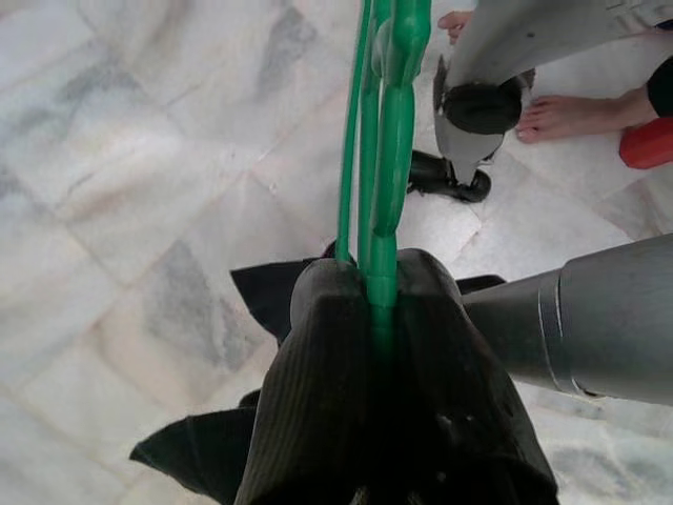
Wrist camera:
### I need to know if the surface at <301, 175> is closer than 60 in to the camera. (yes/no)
yes

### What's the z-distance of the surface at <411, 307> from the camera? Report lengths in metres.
around 0.069 m

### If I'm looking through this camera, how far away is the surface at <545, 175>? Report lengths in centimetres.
around 78.1 cm

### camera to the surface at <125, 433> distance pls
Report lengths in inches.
around 29.3 in

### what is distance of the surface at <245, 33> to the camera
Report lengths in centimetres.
around 77.7 cm

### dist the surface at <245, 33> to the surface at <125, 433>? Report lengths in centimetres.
around 75.5 cm

